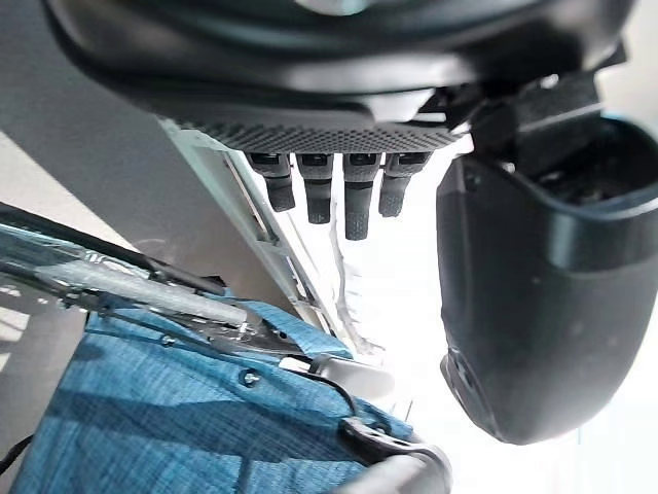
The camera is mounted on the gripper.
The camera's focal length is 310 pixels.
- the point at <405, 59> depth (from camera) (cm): 4.8
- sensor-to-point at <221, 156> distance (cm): 39.4
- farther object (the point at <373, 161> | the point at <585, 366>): point at <373, 161>
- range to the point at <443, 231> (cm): 7.3
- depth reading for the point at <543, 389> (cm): 6.5
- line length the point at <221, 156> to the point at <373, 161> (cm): 32.6
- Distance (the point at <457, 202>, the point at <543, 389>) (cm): 4.3
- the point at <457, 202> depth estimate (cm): 6.7
